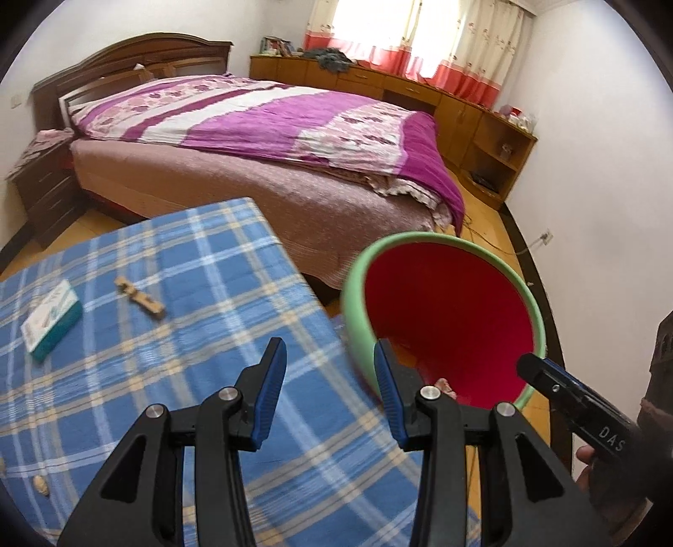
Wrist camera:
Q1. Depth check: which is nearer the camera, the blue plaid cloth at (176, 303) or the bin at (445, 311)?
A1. the blue plaid cloth

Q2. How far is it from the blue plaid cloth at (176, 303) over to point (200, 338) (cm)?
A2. 5 cm

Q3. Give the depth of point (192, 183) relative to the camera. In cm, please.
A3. 66 cm

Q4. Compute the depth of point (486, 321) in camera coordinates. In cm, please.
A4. 32 cm

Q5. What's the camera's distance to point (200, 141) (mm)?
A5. 678 mm

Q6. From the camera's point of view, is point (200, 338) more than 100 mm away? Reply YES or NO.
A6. YES

